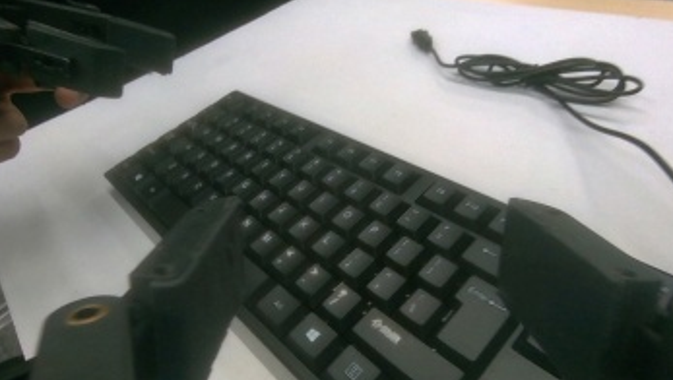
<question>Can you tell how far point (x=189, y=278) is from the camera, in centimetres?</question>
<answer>Roughly 7.1 cm.</answer>
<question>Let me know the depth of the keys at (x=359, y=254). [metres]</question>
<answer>Depth: 0.202 m.</answer>
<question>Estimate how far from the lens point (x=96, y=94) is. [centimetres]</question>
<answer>About 19.5 cm from the camera.</answer>
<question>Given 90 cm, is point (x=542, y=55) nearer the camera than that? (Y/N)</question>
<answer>Y</answer>
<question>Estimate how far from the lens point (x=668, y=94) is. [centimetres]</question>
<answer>Its depth is about 28.1 cm.</answer>
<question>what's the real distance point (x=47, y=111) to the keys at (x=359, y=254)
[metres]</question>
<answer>It comes to 0.451 m.</answer>
